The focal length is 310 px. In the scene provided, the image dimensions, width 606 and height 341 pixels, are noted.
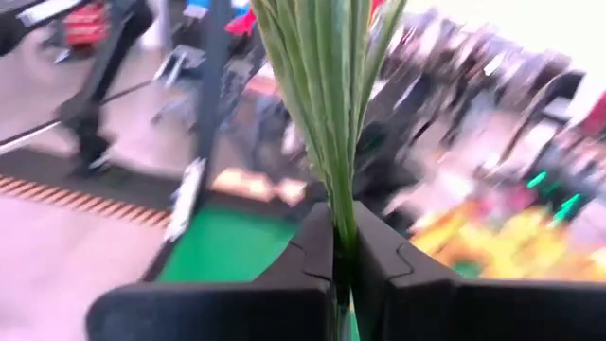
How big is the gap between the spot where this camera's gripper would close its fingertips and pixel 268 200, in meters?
0.608

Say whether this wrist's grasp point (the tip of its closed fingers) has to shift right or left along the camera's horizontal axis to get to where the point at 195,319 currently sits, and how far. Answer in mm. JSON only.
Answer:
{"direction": "left", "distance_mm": 23}

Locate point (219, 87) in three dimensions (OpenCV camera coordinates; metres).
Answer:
(-0.151, -0.151, 0.548)

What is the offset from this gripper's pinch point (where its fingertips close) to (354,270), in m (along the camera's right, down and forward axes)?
(0.003, 0.008, -0.027)

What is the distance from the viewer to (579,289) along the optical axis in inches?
1.34

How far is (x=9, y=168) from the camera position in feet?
2.097

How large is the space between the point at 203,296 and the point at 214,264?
0.525m

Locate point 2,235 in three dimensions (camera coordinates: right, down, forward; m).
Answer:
(-0.502, 0.106, 0.507)

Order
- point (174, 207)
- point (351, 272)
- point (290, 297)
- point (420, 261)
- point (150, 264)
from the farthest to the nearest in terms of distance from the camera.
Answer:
1. point (174, 207)
2. point (150, 264)
3. point (351, 272)
4. point (420, 261)
5. point (290, 297)

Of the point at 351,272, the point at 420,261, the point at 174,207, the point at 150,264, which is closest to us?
the point at 420,261

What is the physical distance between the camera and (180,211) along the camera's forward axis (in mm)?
594

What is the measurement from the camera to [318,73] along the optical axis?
0.082m

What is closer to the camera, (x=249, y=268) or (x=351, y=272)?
(x=351, y=272)

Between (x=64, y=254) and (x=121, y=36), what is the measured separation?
37.1cm

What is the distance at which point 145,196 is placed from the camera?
0.648m

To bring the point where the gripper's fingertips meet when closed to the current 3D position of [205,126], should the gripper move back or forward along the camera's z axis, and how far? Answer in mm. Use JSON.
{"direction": "forward", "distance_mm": 472}

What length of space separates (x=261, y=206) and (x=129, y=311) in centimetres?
66.3

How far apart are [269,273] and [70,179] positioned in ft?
2.497

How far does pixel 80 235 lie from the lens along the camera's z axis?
20.84 inches

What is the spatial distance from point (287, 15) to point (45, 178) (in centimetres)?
76.7

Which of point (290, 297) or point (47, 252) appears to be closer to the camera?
point (290, 297)

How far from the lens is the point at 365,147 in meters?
0.402

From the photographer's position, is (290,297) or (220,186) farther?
(220,186)

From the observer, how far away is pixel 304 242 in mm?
74

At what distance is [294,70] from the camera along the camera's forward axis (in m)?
0.086

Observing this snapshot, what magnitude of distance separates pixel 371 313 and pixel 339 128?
1.88 inches

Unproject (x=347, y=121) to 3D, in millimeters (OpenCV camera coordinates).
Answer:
(12, -14, 86)
